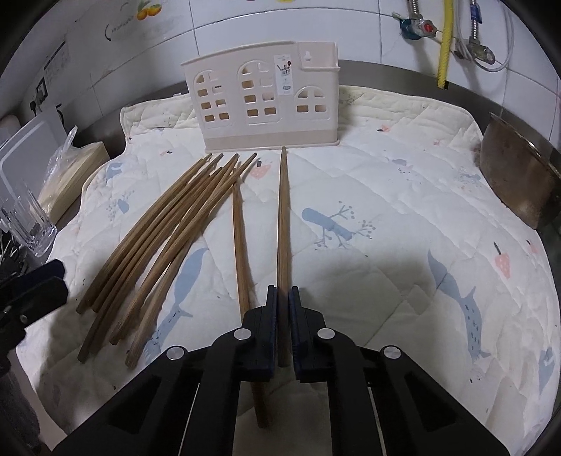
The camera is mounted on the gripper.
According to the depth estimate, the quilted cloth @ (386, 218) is 166 mm from the camera.
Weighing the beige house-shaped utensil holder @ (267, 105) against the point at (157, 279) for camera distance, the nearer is the point at (157, 279).
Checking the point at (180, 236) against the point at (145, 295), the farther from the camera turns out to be the point at (180, 236).
